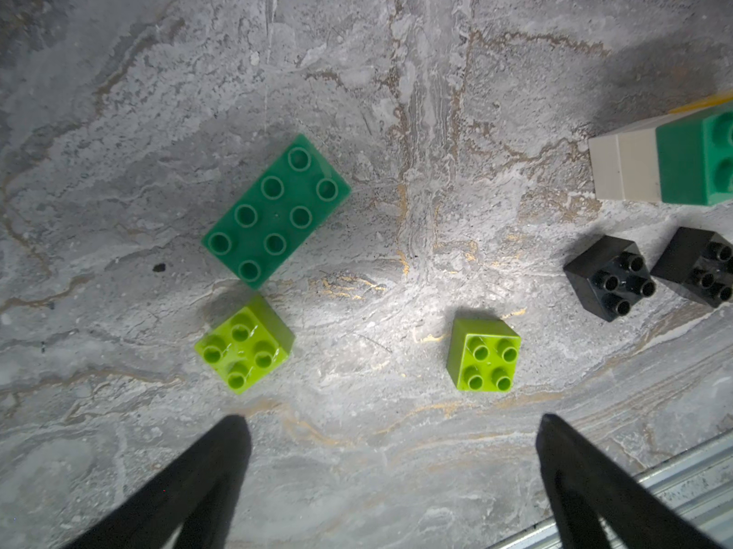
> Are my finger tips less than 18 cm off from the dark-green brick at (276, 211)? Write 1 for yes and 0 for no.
1
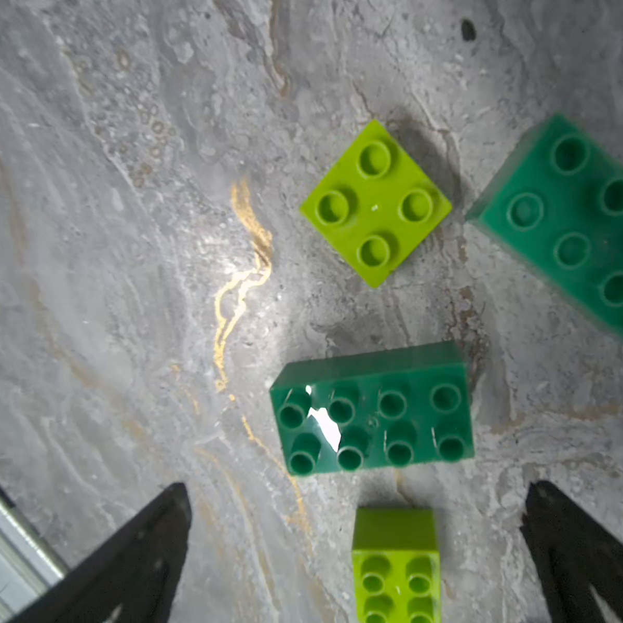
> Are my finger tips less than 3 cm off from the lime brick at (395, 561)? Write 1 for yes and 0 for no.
0
